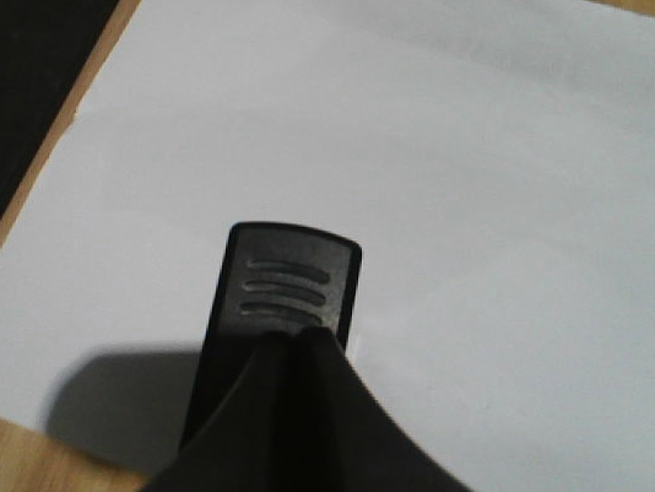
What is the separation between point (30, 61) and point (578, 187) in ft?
0.67

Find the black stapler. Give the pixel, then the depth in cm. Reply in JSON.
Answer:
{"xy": [286, 284], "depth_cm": 13.3}

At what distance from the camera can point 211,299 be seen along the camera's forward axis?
19.7cm

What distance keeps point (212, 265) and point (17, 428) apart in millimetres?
79

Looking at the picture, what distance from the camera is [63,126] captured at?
0.729 ft

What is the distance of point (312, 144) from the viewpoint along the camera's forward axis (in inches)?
8.59

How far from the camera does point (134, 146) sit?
0.721 feet

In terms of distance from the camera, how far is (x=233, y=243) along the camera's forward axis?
0.454 ft

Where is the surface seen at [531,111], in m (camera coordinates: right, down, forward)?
(0.073, -0.048, 0.220)

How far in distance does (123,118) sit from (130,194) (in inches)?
1.28

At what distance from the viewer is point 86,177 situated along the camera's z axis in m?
0.21

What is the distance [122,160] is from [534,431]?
0.537 ft

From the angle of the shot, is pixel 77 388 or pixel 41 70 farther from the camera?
pixel 41 70

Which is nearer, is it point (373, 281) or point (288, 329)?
point (288, 329)

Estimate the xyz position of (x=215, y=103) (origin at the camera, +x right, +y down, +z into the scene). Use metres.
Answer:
(-0.042, -0.054, 0.225)

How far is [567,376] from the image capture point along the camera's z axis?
0.625 ft

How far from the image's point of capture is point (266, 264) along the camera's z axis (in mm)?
135
